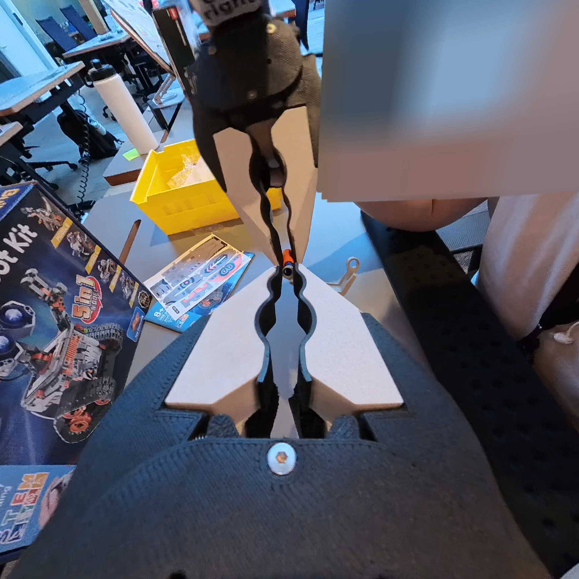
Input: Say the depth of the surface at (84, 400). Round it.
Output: Close to 29 centimetres.
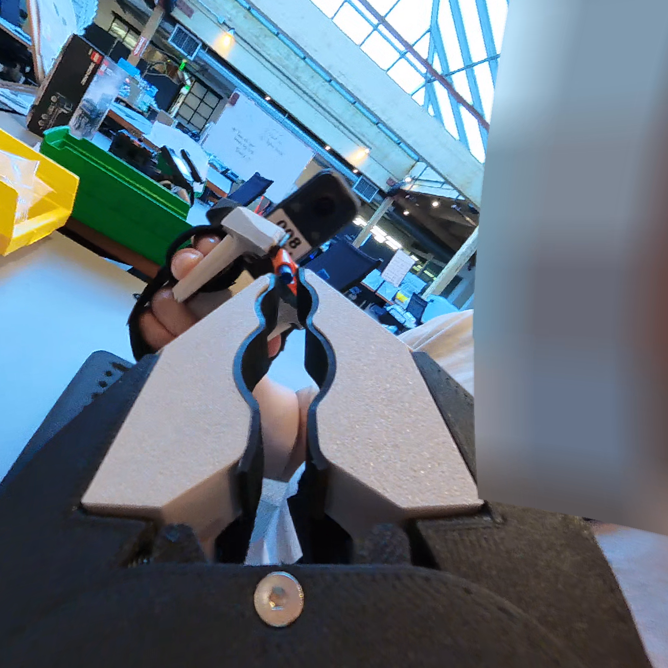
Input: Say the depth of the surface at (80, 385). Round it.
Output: Close to 36 centimetres.
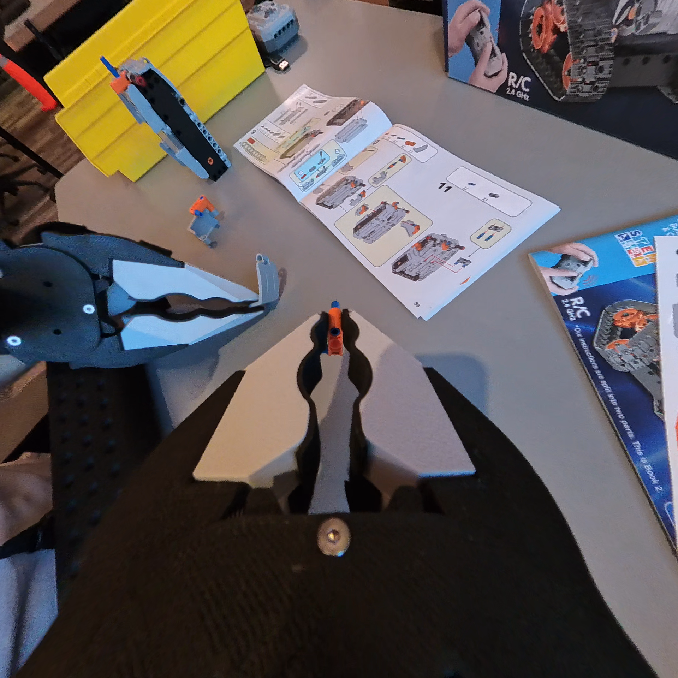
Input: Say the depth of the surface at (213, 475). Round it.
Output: Close to 6 centimetres.
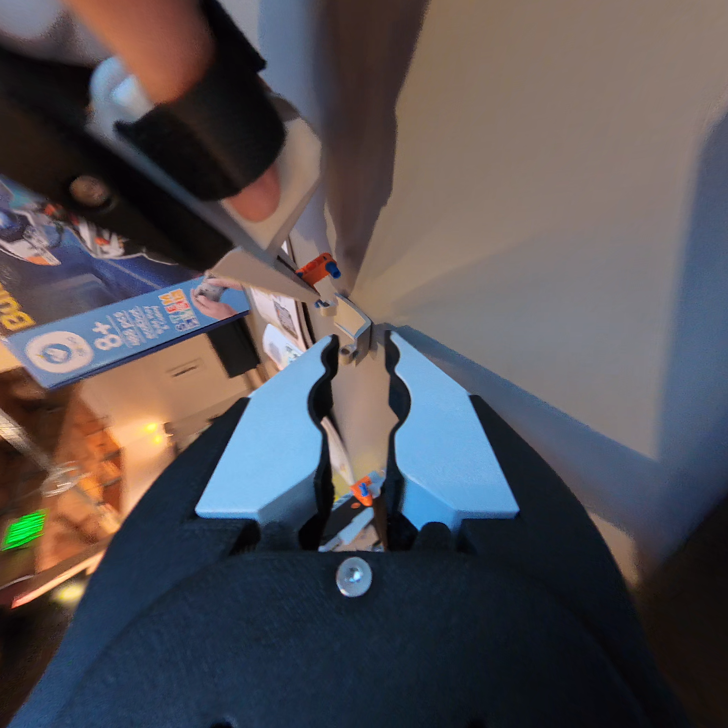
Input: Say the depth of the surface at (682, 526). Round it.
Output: Close to 8 centimetres.
